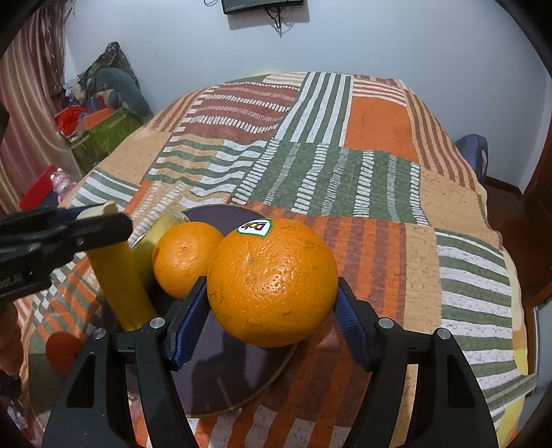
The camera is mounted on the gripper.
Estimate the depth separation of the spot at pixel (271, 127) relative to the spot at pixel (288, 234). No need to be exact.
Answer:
Roughly 22 centimetres.
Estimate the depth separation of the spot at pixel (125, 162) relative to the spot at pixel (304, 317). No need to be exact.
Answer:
Roughly 23 centimetres.
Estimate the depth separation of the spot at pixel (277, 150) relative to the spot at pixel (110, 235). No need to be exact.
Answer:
Roughly 18 centimetres.
